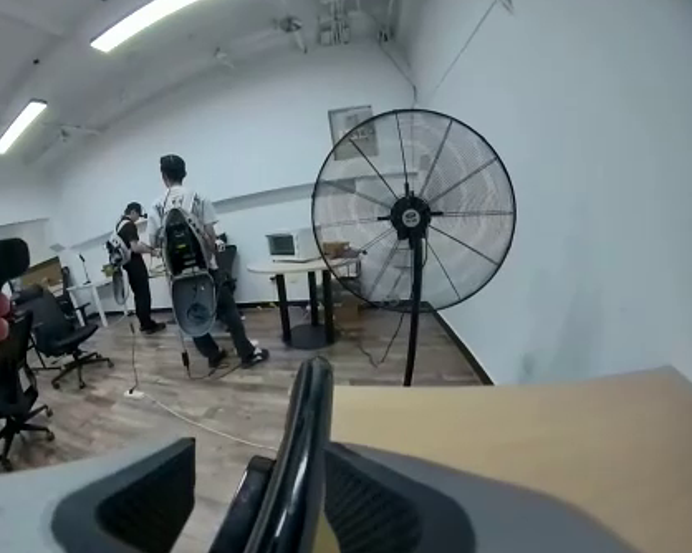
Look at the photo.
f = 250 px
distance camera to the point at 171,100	2.49m.
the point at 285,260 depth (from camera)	2.08m.
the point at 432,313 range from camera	2.84m.
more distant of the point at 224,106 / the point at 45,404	The point at 224,106.
